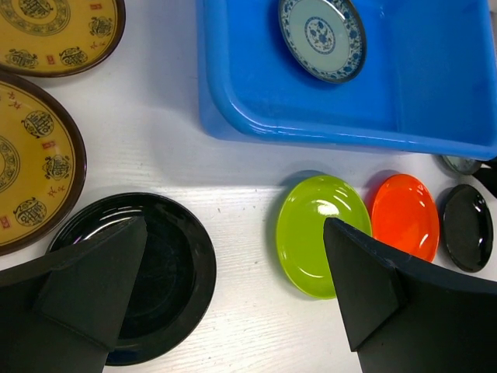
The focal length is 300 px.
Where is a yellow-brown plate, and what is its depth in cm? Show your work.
Location: (42, 147)
Edge pixels: (43, 90), (43, 235)
Size in pixels = 235 − 90 = 145 px
Physical size ≈ 12.2 cm
Depth = focal length × physical size / size in pixels = 300 × 12.2 / 145 = 25.2 cm
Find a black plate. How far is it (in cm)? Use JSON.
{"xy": [173, 291], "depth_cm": 29.5}
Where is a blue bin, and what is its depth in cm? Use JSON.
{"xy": [422, 96], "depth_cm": 45.0}
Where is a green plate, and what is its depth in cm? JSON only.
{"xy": [320, 197], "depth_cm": 38.7}
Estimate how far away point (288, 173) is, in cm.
37.9
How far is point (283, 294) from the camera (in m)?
0.356
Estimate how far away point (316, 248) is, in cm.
37.9
